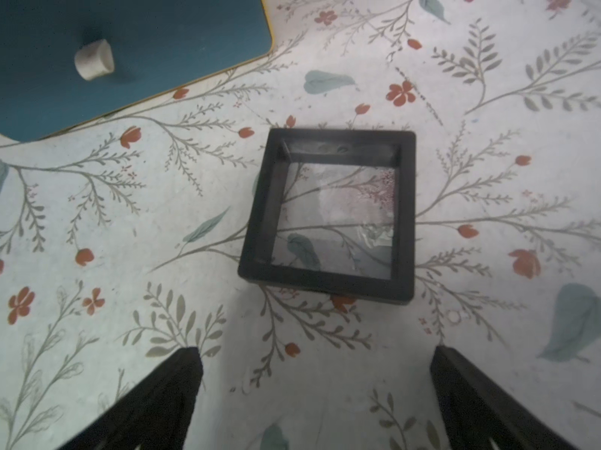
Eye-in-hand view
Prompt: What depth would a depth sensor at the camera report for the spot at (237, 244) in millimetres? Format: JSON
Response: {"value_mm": 132}

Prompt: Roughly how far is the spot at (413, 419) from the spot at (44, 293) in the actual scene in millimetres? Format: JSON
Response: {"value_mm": 193}

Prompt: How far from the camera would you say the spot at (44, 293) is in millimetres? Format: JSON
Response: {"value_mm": 147}

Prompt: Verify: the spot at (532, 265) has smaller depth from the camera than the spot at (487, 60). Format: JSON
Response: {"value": true}

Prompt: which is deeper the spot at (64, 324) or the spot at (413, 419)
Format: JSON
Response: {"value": "spot at (64, 324)"}

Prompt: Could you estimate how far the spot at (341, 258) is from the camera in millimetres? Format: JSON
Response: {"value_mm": 119}

